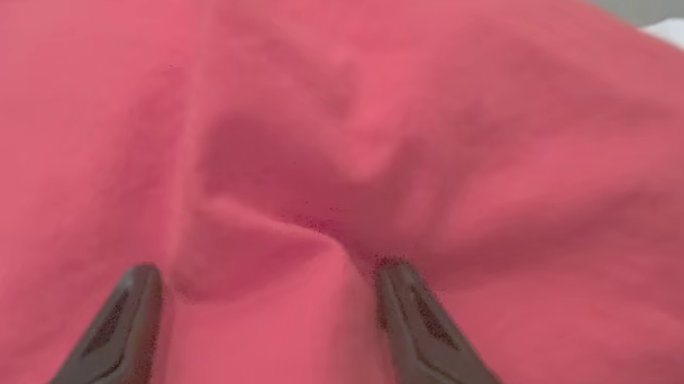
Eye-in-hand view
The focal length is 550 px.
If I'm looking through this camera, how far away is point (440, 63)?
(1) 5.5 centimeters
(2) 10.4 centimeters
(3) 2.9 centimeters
2
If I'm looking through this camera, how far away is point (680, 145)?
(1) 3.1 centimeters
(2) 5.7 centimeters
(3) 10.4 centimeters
3
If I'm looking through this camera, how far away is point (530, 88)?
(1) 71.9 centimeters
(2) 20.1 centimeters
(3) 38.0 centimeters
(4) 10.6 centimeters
4
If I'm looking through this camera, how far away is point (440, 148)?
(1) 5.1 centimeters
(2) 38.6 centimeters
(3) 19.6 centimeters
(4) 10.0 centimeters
4
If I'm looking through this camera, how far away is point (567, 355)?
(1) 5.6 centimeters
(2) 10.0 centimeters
2
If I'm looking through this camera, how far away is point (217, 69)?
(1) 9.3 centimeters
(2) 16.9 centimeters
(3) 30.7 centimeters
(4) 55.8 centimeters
1
